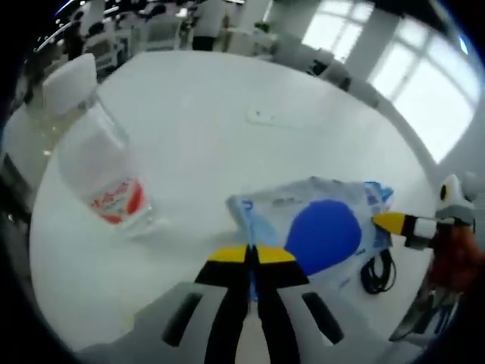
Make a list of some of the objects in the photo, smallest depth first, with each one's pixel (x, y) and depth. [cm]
- blue and white plastic packet: [327, 225], 14.1 cm
- white chair: [361, 89], 103.1 cm
- white chair: [336, 73], 158.7 cm

